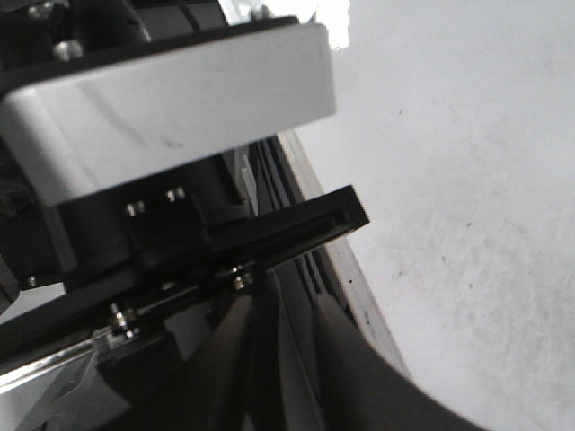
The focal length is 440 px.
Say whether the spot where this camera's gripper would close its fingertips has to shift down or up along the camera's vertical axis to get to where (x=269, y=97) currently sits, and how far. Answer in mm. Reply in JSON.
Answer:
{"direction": "up", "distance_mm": 55}

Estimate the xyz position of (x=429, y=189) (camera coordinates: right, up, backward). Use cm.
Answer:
(10.0, 1.2, -32.0)

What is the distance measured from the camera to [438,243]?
301 mm

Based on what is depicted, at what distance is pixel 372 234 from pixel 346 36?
0.22 m

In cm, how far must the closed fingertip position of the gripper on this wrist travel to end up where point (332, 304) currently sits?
4.1

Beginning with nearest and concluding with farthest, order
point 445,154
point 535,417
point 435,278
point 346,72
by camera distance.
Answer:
point 535,417
point 435,278
point 445,154
point 346,72

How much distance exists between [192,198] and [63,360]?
0.07 m

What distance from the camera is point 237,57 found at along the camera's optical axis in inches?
3.49

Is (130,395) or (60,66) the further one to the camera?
(130,395)

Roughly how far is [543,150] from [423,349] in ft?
0.47

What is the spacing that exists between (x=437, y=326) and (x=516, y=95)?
0.16 metres

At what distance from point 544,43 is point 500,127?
0.199ft

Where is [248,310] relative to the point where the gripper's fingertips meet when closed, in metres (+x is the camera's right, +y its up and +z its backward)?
(-0.011, 0.008, 0.016)

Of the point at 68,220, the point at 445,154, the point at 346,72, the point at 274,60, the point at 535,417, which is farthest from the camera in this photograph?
the point at 346,72

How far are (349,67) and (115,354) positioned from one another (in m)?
0.36

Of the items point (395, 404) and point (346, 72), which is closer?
point (395, 404)

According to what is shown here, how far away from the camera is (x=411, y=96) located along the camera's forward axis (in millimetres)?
358

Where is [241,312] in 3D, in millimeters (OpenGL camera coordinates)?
(-11, -24, -100)

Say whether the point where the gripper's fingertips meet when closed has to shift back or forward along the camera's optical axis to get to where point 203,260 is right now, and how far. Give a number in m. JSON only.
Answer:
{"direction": "forward", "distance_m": 0.021}

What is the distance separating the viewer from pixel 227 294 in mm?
146

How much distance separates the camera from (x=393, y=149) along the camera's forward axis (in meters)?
0.35

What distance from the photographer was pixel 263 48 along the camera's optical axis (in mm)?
91

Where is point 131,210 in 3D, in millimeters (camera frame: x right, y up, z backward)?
(-45, -1, -126)

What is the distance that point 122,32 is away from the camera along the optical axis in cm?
15.9

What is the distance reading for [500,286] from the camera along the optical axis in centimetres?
26.4

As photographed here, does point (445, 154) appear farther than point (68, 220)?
Yes

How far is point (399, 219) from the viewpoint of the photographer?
329mm
